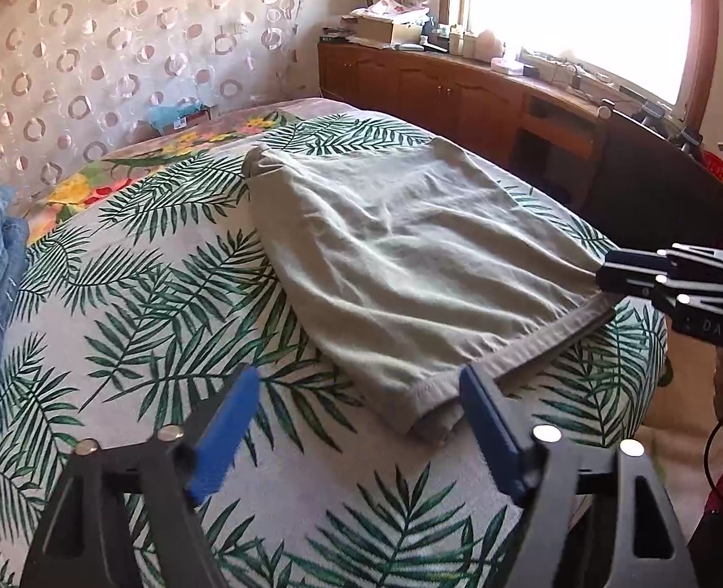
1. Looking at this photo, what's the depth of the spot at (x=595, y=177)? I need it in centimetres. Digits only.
59.1
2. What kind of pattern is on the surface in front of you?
It is a pale fabric printed with green palm-like leaves.
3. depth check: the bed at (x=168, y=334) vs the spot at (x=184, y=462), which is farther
bed at (x=168, y=334)
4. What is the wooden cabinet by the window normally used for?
It is normally used for storing things inside and keeping items on top.
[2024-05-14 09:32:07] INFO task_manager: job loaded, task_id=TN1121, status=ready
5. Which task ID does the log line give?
The log line gives the task ID TN1121.
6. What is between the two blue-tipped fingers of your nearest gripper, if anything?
Nothing is gripped between them.
